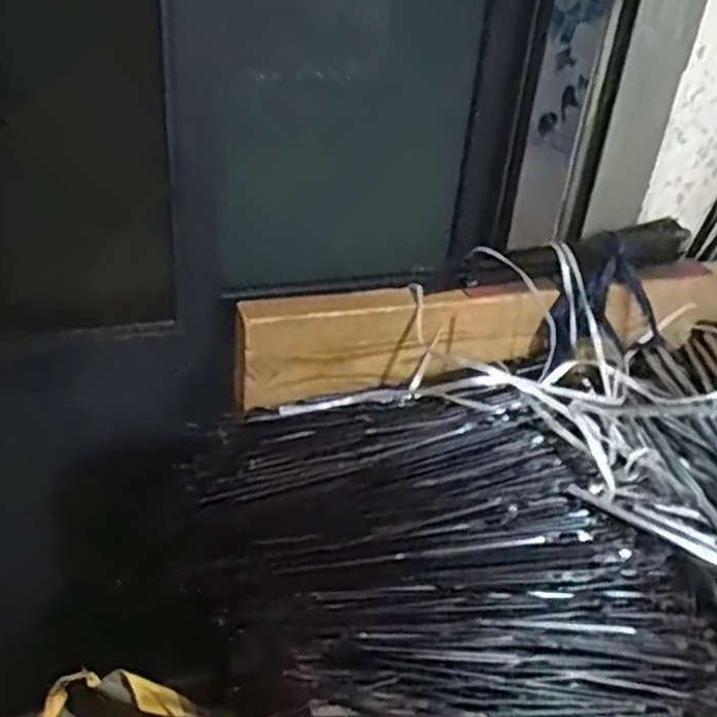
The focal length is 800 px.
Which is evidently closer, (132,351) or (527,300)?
(527,300)

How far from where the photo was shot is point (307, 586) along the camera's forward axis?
57.8 centimetres

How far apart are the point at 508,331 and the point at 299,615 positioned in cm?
36.2

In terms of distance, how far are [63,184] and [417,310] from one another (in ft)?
1.662

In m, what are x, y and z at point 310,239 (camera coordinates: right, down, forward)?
(-0.095, -0.236, 1.579)

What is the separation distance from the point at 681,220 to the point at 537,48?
0.269 metres

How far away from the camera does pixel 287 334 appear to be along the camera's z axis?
0.707 metres

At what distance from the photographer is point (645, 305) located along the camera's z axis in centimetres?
81.8

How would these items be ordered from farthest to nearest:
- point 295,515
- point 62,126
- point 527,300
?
point 62,126
point 527,300
point 295,515

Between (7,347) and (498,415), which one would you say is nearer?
(498,415)

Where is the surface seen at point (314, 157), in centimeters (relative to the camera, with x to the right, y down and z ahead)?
(-7.9, -36.0, 143.5)

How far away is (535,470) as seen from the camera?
63.7 centimetres

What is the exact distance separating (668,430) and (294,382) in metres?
0.340

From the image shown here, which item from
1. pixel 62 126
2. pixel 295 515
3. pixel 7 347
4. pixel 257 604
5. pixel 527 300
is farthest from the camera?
pixel 7 347

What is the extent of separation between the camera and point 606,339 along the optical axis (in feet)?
2.665

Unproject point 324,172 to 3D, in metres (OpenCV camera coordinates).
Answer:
(-0.062, -0.343, 1.473)

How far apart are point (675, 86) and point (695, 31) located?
0.050 meters

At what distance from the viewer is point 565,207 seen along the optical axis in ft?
2.812

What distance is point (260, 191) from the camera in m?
1.385

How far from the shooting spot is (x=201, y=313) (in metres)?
1.116

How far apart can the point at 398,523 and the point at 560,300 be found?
0.996 feet

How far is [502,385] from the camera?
27.75 inches

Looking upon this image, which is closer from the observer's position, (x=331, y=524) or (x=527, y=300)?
(x=331, y=524)
